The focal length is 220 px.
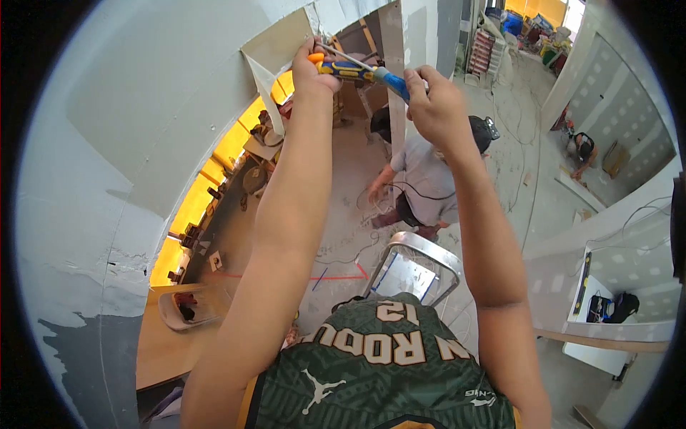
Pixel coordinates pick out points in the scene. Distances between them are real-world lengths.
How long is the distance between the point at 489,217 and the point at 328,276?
240.2 cm

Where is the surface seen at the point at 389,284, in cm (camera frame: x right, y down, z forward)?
(18.6, 29.7, 111.8)

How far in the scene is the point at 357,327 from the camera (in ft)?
1.040

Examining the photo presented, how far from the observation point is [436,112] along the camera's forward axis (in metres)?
0.211

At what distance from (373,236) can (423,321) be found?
2199 mm

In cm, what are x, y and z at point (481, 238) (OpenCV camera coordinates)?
(16.3, 1.4, 24.9)

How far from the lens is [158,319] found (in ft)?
5.483

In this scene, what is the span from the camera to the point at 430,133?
22.3cm

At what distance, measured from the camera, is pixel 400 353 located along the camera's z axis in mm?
257

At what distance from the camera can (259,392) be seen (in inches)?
5.63

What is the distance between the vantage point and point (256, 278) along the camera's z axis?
0.237m

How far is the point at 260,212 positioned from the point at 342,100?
10.970ft

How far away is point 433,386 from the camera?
0.177 metres

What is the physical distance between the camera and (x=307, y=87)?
0.278 meters

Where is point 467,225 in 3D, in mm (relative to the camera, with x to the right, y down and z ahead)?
(150, -3, 263)
